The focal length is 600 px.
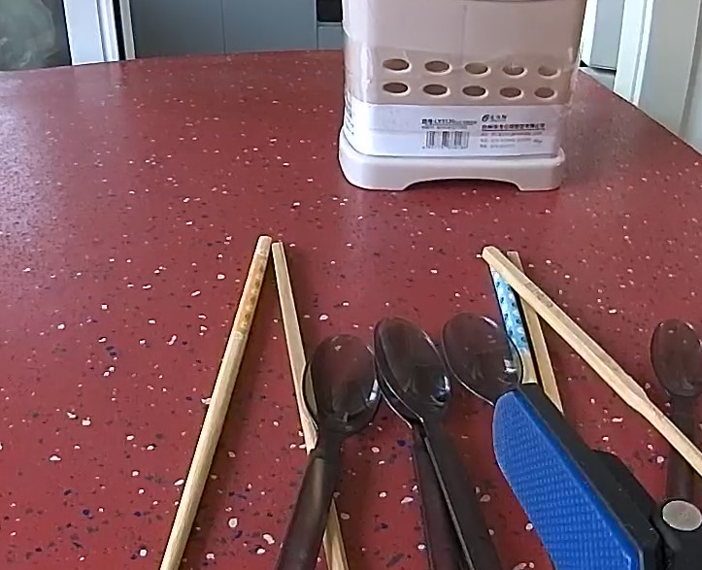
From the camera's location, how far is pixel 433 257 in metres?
0.325

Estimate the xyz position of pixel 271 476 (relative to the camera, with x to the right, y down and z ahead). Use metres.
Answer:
(-0.027, 0.070, 0.211)

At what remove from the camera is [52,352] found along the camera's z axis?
0.250 m

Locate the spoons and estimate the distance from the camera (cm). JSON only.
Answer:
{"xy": [335, 404], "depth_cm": 23.0}

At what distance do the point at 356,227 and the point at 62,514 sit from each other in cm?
22.5

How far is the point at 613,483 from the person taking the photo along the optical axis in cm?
8.1

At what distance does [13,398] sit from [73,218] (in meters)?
0.151

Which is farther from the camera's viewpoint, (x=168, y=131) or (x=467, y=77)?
(x=168, y=131)

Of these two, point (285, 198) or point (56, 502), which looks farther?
point (285, 198)

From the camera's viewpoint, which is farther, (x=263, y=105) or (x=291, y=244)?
(x=263, y=105)

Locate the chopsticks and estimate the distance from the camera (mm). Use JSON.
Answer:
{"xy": [204, 462], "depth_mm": 208}

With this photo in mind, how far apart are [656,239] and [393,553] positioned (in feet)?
0.874

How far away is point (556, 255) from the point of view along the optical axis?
33.1 cm

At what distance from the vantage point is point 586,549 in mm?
77

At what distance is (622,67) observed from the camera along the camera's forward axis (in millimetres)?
637

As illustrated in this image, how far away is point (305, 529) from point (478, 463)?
7.1cm

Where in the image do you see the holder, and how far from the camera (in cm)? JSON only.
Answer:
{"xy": [461, 78], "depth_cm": 34.4}

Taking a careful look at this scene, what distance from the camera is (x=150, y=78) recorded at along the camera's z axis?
56.6cm

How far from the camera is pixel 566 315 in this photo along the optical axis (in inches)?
10.76

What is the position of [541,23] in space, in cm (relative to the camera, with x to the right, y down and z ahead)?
(12.0, -15.1, 32.4)
